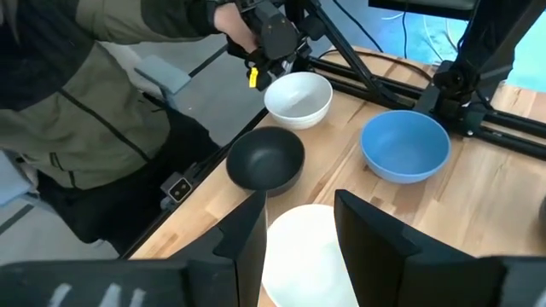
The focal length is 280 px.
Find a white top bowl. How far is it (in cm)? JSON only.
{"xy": [300, 92], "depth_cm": 66.6}
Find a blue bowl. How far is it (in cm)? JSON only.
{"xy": [404, 140], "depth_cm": 55.6}
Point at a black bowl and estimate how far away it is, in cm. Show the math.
Location: (266, 156)
Edge pixels: (230, 149), (301, 169)
Apparent span = √((301 − 230)² + (169 − 149)²) = 74 px
Real span ≈ 14.8 cm
Depth = focal length × real span ÷ apparent span = 280 × 14.8 ÷ 74 = 56.0 cm
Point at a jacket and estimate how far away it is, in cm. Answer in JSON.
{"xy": [82, 126], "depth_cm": 73.4}
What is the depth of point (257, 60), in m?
0.431
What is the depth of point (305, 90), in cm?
66.2
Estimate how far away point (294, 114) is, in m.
0.661
